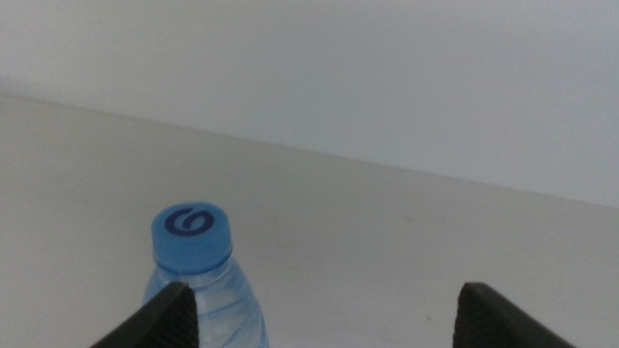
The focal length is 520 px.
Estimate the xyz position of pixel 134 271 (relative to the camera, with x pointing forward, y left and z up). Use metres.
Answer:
(0.410, 0.139, -0.078)

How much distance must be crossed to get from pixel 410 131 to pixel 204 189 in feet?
0.730

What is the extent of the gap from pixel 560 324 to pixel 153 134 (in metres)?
0.468

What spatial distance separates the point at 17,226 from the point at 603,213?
1.823 ft

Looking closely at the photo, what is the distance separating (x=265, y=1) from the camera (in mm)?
519

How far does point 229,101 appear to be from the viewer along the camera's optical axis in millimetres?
593

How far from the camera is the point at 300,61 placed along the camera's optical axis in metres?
0.542

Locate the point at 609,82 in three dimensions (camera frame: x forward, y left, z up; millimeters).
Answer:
(478, -268, 82)

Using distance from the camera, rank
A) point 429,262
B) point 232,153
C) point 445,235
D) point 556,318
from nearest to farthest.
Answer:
point 556,318 < point 429,262 < point 445,235 < point 232,153

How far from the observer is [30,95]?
2.215 feet

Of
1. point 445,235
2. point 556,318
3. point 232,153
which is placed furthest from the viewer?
point 232,153

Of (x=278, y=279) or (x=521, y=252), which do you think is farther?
(x=521, y=252)

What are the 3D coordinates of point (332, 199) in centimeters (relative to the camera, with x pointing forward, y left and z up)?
(52.0, -2.3, -2.6)

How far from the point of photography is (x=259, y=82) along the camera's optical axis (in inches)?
22.37

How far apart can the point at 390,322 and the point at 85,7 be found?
0.472 m

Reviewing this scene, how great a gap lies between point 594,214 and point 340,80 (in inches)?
11.30

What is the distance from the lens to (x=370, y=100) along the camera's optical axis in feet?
1.786

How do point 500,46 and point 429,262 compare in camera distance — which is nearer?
point 429,262

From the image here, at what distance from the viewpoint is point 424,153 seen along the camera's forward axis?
56.2 cm

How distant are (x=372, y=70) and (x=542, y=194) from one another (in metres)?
0.222

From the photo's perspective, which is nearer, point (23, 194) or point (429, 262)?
point (429, 262)

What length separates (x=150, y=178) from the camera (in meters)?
0.534

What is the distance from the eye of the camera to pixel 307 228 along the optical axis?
1.554 ft
